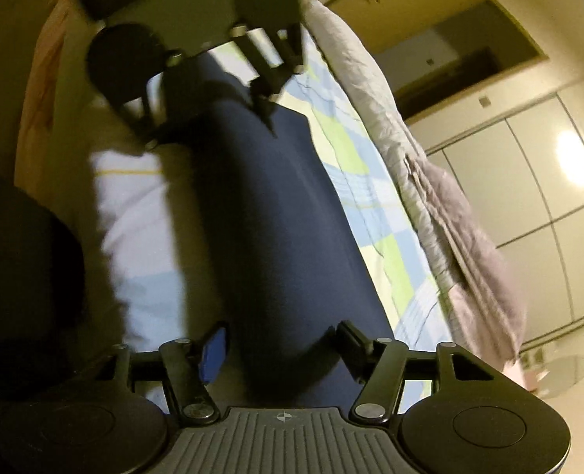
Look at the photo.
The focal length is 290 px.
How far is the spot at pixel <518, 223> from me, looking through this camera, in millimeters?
Depth: 1720 mm.
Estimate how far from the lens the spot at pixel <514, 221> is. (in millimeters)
Depth: 1732 mm.
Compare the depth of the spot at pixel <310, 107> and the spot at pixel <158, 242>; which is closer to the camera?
It looks like the spot at pixel <158, 242> is nearer.
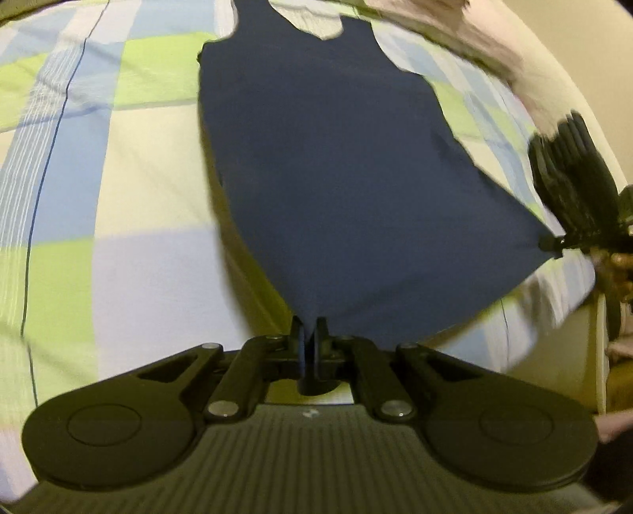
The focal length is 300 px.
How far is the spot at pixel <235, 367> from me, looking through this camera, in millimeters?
Depth: 78 mm.
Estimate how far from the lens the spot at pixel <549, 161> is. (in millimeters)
Depth: 633 mm.
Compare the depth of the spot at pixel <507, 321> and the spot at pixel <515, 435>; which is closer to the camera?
It looks like the spot at pixel <515, 435> is nearer.
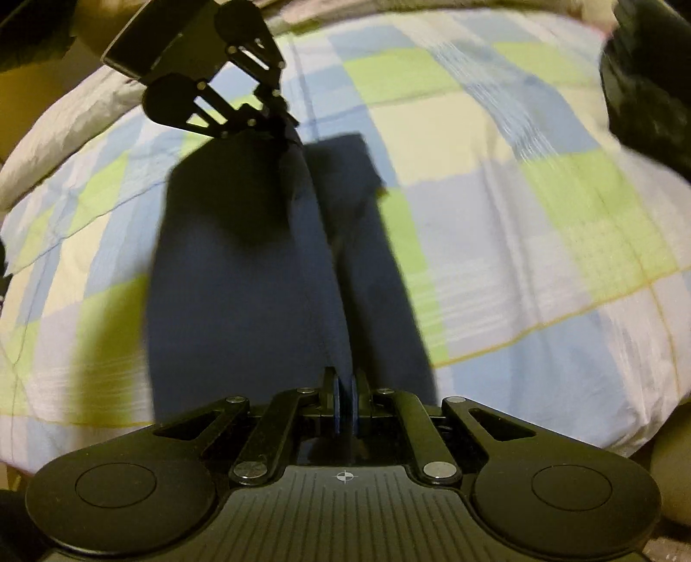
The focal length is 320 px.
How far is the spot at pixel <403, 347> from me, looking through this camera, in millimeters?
Depth: 218 mm.
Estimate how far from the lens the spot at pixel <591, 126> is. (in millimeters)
Depth: 284 mm.
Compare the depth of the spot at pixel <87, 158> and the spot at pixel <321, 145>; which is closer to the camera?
It looks like the spot at pixel <321, 145> is nearer.
